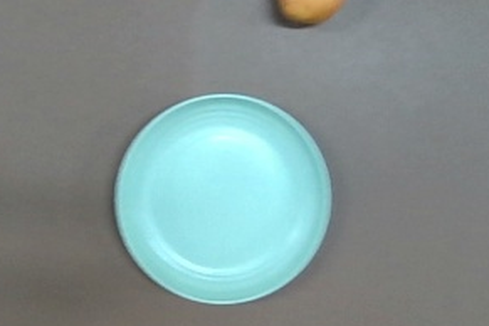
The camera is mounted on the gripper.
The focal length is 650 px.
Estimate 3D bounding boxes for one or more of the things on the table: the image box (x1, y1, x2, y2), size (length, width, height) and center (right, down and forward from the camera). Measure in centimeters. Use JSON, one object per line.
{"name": "turquoise plate", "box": [114, 94, 331, 304], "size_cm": [19.6, 19.3, 2.1], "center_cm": [-2.1, 3.5, 61.6]}

